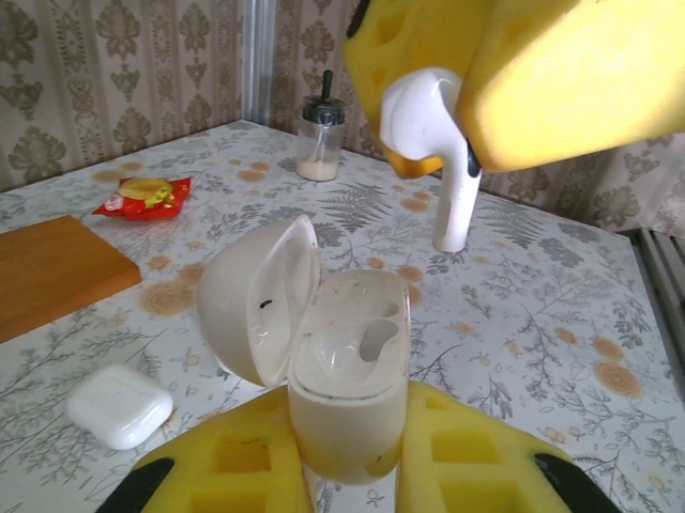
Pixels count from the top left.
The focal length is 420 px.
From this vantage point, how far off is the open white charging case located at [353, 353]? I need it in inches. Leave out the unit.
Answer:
2.9
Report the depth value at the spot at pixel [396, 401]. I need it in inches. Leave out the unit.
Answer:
2.6
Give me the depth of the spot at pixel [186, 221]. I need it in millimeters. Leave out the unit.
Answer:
472
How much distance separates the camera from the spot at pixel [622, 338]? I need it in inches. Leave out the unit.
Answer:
16.3
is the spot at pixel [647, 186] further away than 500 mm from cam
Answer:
Yes
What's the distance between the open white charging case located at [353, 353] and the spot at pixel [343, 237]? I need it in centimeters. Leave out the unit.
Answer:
42.3
